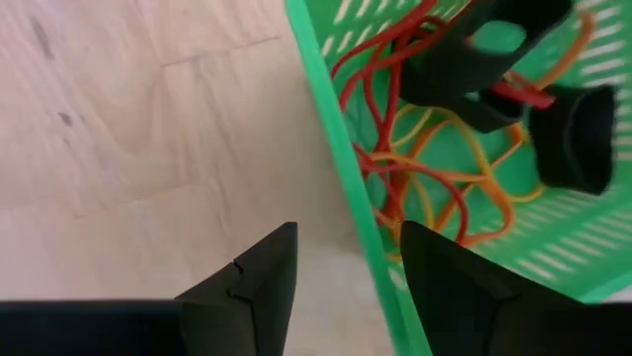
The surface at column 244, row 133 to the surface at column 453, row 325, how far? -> About 0.098 m, straight-line.
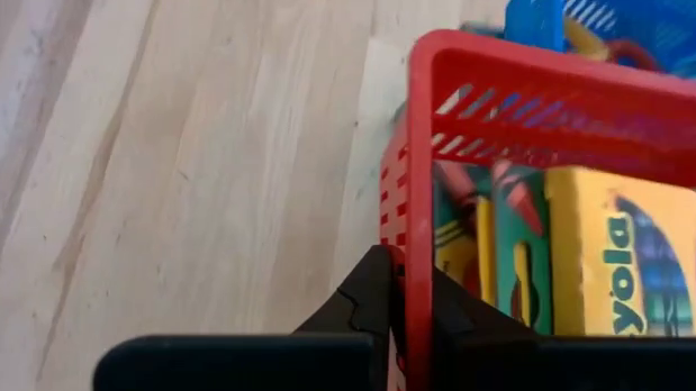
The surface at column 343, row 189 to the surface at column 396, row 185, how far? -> About 0.227 m, straight-line.
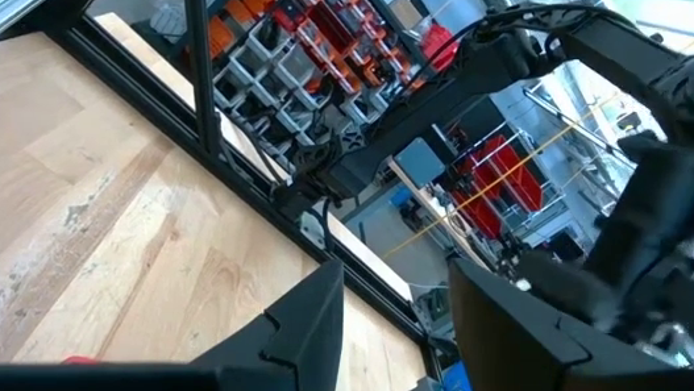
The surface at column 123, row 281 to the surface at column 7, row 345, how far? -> About 0.101 m, straight-line.
